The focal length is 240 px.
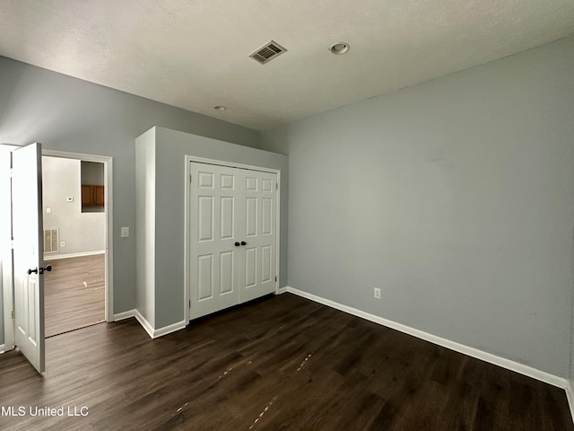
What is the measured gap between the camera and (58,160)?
6.44 meters

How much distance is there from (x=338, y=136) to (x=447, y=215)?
5.72ft

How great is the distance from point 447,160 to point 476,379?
2070 mm

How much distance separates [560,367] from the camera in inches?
79.4

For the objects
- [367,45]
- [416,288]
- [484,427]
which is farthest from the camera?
[416,288]

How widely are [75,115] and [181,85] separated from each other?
1.23 m

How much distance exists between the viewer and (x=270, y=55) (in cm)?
228

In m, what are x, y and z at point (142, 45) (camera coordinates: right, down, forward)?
(-1.29, -1.51, 2.14)

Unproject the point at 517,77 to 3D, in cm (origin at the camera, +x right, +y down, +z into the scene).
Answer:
(210, -125, 218)

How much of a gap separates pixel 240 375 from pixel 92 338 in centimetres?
181

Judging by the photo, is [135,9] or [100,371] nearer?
[135,9]

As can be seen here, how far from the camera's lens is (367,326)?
9.86 ft

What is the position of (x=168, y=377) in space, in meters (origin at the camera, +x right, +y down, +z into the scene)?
(-1.03, 1.40, 2.08)

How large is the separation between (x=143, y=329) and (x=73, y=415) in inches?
46.7

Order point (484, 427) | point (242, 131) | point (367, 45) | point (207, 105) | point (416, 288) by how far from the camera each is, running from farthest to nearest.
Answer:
point (242, 131)
point (207, 105)
point (416, 288)
point (367, 45)
point (484, 427)

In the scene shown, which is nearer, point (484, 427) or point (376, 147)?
point (484, 427)

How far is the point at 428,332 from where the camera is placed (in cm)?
270

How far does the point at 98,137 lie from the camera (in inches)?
114

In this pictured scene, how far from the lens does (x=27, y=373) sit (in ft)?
6.88

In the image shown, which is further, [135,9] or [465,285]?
[465,285]

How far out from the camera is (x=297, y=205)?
4.02 meters

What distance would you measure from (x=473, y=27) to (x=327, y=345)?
3.13m

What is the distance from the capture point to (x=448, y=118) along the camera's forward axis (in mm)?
2545
